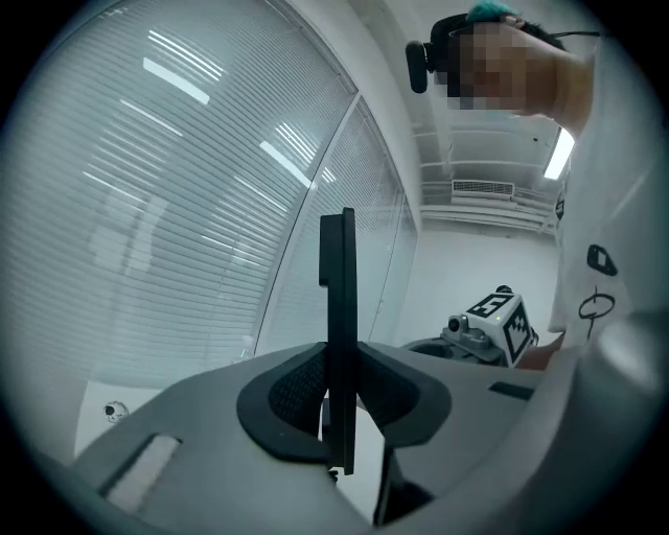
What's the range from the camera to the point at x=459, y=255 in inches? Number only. 80.3
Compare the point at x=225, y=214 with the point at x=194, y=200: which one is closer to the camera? point at x=194, y=200
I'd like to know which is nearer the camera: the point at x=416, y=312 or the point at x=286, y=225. point at x=286, y=225
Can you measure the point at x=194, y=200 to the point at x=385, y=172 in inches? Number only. 49.4
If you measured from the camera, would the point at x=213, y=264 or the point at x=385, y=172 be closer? point at x=213, y=264
